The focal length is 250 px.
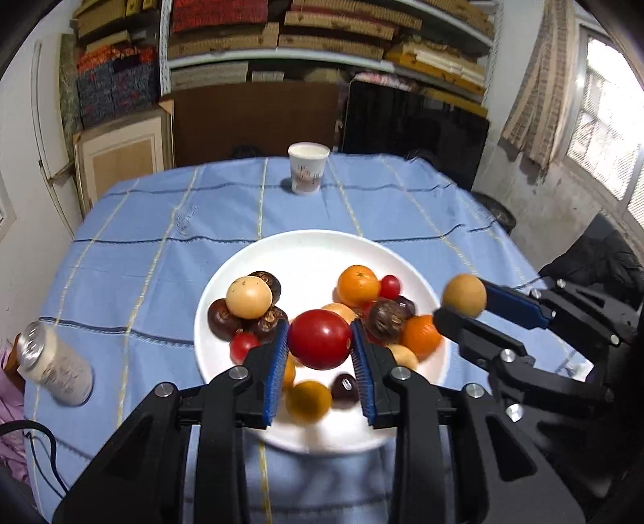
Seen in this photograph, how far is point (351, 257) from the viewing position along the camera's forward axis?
1.039 feet

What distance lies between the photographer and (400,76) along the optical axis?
1038mm

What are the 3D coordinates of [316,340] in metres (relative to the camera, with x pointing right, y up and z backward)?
(-0.001, -0.032, -0.103)

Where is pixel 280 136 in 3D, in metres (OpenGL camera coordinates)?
(-0.190, 0.641, -1.106)

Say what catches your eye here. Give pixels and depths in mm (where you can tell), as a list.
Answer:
- dark chair [604,258]
- white paper cup [308,167]: 402 mm
- white plate [306,250]: 314 mm
- pale can [54,365]
- large red tomato [320,339]: 103 mm

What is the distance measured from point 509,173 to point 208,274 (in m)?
1.744

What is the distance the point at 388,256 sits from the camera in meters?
0.303

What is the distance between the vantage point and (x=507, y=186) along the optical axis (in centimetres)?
121.3

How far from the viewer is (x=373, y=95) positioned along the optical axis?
97.4cm

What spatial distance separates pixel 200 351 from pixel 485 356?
207 millimetres

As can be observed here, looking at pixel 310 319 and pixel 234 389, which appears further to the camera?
pixel 310 319

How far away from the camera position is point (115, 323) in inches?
8.67

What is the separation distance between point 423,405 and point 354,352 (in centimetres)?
4.5

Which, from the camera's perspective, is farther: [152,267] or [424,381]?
[152,267]

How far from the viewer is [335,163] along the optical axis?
55.7 centimetres

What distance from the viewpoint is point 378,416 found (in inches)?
2.50

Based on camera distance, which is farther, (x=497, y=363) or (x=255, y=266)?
(x=255, y=266)

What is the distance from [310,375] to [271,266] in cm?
13.6
